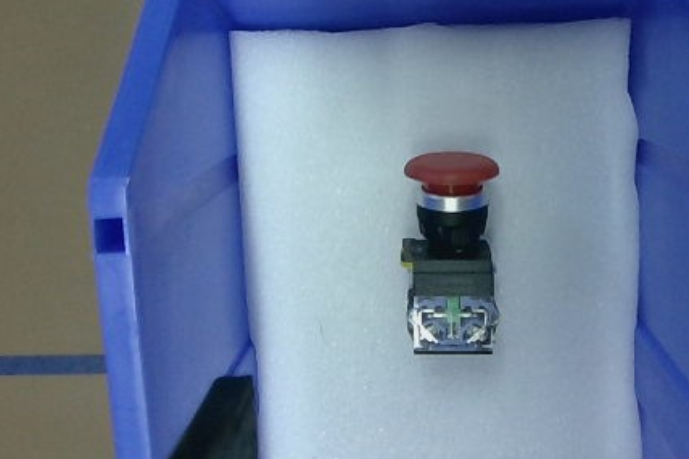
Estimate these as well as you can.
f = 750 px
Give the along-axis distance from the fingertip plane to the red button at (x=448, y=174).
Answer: Around 0.130 meters forward.
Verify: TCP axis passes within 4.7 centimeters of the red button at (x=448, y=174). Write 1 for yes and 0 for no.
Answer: 1
